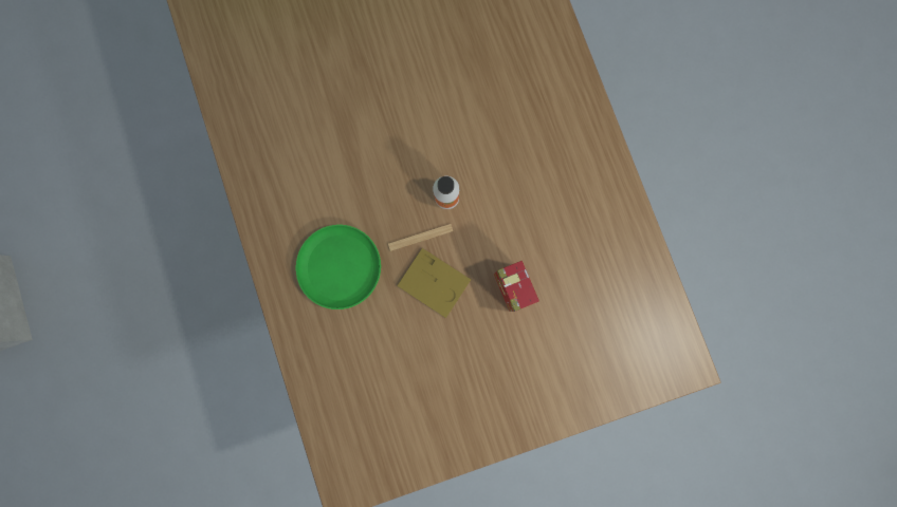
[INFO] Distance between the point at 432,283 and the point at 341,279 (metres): 0.174
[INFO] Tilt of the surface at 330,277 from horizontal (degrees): 0
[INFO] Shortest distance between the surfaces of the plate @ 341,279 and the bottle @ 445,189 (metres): 0.141
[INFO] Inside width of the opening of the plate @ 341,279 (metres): 0.155
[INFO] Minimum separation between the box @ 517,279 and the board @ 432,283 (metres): 0.044
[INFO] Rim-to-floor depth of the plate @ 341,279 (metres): 0.019
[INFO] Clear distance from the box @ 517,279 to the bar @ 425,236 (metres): 0.113
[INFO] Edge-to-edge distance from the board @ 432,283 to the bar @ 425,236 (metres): 0.013
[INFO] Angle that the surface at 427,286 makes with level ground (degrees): 1
